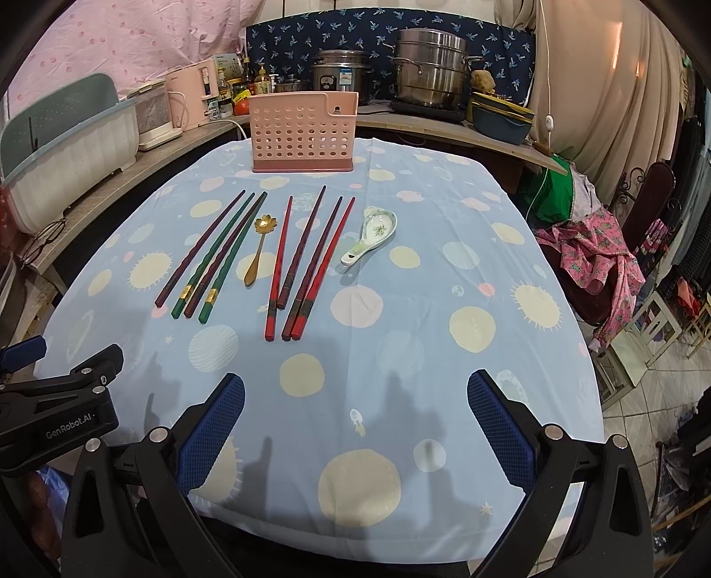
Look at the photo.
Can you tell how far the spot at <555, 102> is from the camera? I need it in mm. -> about 719 millimetres
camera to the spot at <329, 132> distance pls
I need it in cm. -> about 40 centimetres
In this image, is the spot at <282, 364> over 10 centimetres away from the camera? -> yes
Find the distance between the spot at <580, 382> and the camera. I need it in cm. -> about 19 centimetres
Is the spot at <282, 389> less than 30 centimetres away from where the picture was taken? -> yes
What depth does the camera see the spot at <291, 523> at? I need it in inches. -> about 5 inches
